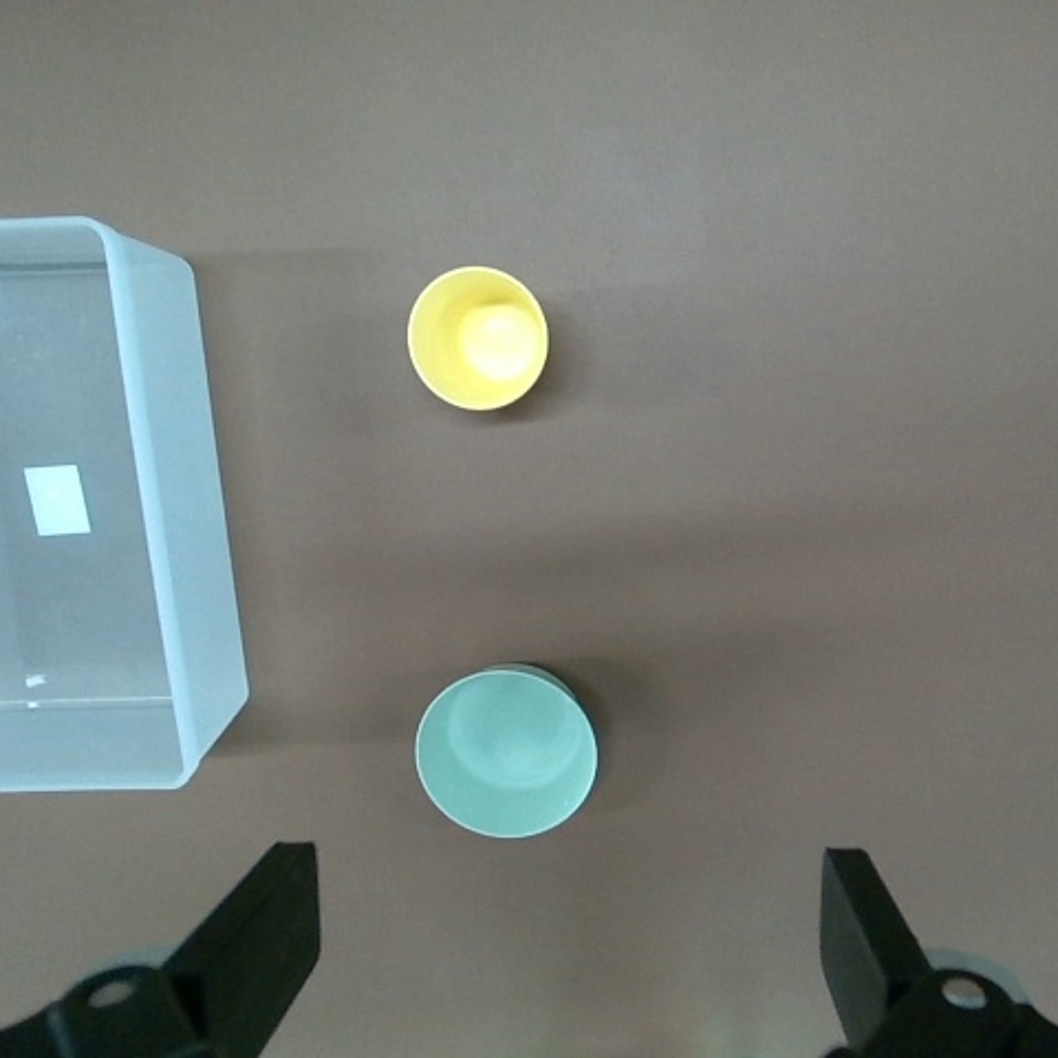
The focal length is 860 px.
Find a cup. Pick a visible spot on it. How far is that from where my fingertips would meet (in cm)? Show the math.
Where the fingertips would meet: pixel (574, 861), depth ≈ 16.4 cm
Cup: pixel (481, 336), depth ≈ 54.7 cm
Ahead = object depth - fingertip depth = 54.7 - 16.4 = 38.3 cm
Right of the fingertips ≈ -8.4 cm
Down from the fingertips ≈ -19.2 cm
Total distance = sqrt(ahead^2 + right^2 + down^2) = sqrt(38.3^2 + (-8.4)^2 + (-19.2)^2) = 43.7 cm
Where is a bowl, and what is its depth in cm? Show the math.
Pixel: (508, 757)
Opposite edges: (428, 793), (585, 714)
Span in pixels = sqrt((585 - 428)^2 + (793 - 714)^2) = 176 px
Physical span ≈ 11.9 cm
Distance from the camera = focal length * physical span / span in pixels = 860 * 11.9 / 176 = 58.1 cm
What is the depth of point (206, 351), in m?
0.549
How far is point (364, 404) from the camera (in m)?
0.558
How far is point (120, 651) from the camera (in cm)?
59.8
